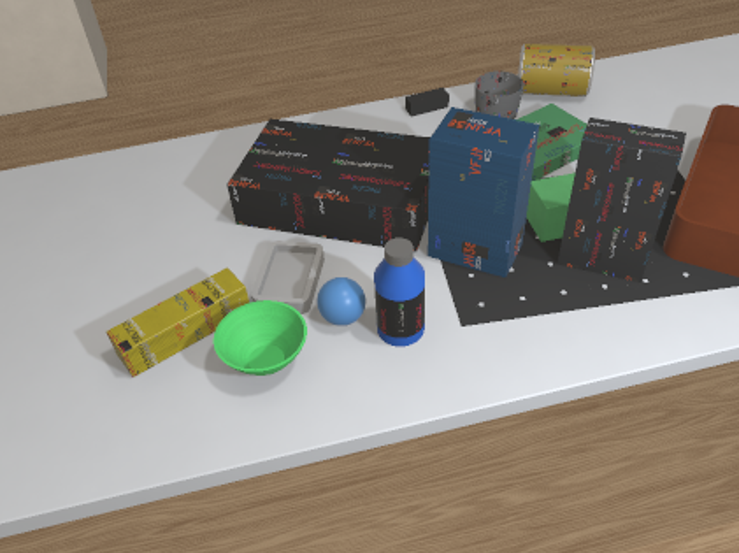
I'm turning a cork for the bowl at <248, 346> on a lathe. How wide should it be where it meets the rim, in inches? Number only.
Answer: 3.8
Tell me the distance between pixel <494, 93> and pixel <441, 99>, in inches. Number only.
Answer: 3.3
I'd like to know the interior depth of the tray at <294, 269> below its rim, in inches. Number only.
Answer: 0.5
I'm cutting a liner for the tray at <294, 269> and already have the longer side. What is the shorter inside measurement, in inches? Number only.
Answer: 2.2
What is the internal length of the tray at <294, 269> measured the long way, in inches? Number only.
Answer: 3.6
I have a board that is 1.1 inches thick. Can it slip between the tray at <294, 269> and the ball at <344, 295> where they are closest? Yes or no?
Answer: no
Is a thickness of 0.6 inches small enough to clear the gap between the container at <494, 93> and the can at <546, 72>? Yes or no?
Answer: no
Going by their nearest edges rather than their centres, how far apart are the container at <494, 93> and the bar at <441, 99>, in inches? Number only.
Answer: 1.6
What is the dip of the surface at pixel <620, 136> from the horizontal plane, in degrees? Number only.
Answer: 1
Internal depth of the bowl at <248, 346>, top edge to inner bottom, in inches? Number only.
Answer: 1.6
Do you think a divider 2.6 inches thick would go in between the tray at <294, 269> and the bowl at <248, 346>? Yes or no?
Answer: no
